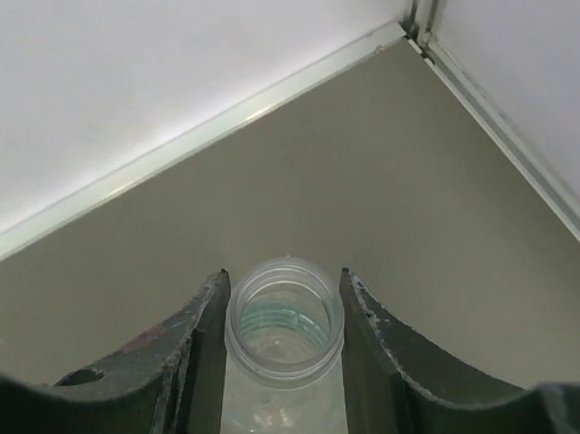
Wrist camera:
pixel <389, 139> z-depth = 471 mm
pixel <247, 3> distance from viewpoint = 410 mm
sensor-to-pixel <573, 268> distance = 412 mm
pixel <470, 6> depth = 455 mm
